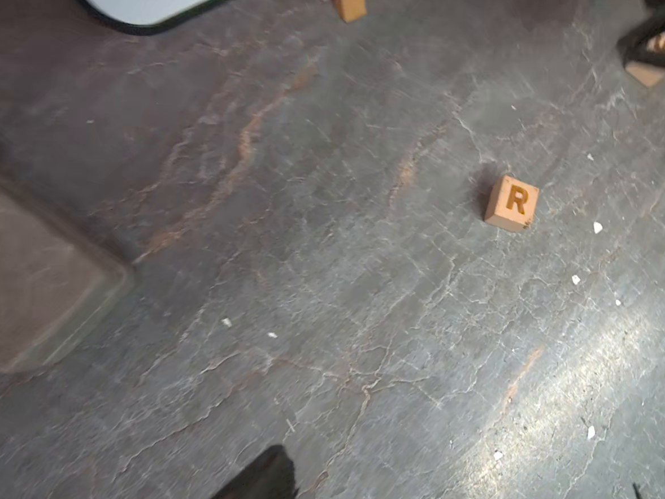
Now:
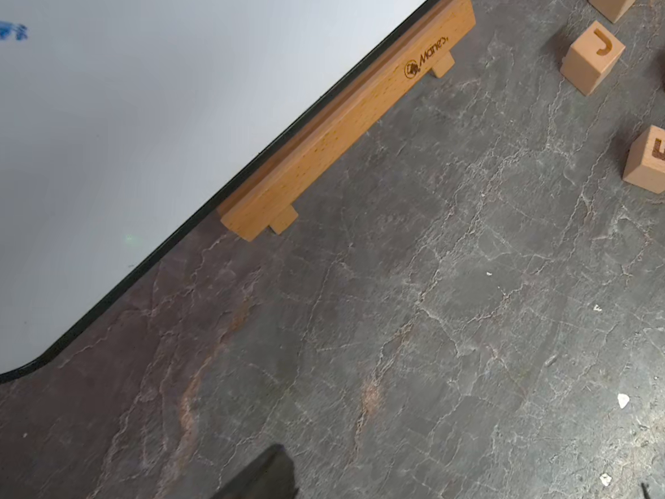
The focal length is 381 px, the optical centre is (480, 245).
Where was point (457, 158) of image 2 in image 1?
[502, 11]
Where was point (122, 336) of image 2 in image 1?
[192, 64]
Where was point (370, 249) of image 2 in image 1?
[422, 59]
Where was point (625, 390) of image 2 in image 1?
[600, 220]
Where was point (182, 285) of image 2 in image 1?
[254, 38]
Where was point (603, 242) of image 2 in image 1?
[602, 110]
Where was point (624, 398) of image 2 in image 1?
[598, 226]
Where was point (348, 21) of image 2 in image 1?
out of view
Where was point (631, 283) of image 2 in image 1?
[617, 146]
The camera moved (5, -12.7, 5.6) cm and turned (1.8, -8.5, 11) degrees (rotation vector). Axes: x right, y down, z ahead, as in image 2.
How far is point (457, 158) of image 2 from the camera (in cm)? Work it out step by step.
Match in image 1: (502, 11)
Lens distortion: small, but non-square pixels can throw off triangulation
Depth ≈ 28.0 cm
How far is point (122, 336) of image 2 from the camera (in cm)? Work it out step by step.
Match in image 1: (192, 64)
Lens distortion: small, but non-square pixels can throw off triangulation
Depth ≈ 24.1 cm
